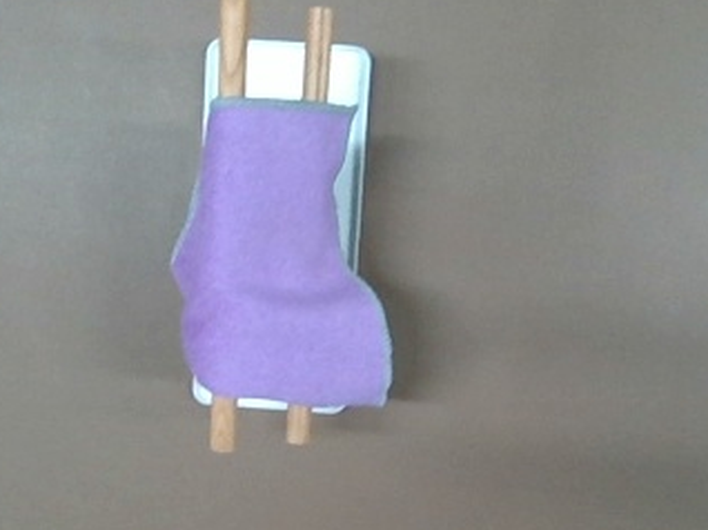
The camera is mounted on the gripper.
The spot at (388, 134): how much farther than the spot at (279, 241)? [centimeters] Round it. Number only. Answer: 12
